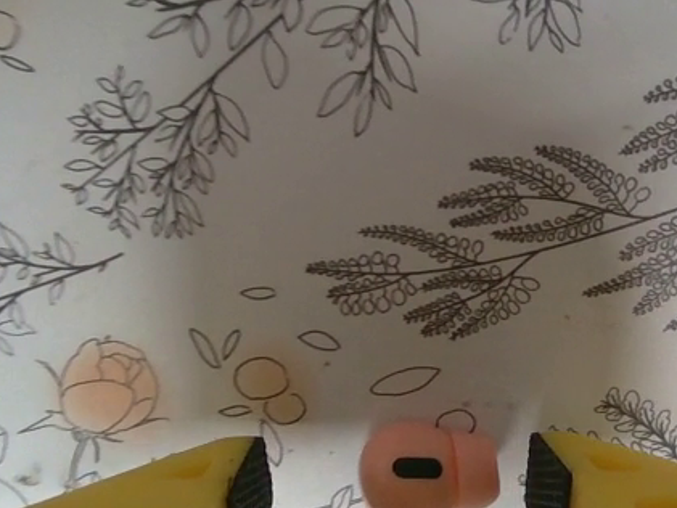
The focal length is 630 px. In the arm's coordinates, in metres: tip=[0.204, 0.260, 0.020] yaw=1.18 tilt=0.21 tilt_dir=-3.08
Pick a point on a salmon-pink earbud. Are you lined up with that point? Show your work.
Salmon-pink earbud: at (420, 473)
Where the gripper would land: (400, 463)
Error right in the image ≈ 0.003 m
Error up in the image ≈ 0.000 m
Image right, in the arm's axes = (cos(yaw), sin(yaw)) = (cos(1.18), sin(1.18)) = (0.381, 0.925)
Image up, in the arm's axes = (-sin(yaw), cos(yaw)) = (-0.925, 0.381)
Move = error right * image right + error up * image up = 0.003 * (0.381, 0.925) + 0.000 * (-0.925, 0.381) = (0.001, 0.003) m
Target = tip + move = (0.204, 0.260) + (0.001, 0.003) = (0.205, 0.263) m
Length of the move = sqrt(0.001^2 + 0.003^2) = 0.003 m
Lined up (within 0.02 m)? 0.003 < 0.02, so yes
